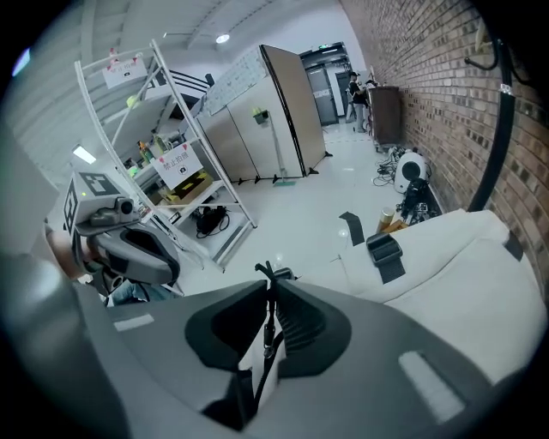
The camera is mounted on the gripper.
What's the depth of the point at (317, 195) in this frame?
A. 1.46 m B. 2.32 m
A
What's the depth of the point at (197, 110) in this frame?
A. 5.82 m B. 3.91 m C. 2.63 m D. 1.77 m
D
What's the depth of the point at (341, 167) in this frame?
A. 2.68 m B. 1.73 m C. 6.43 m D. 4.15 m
B
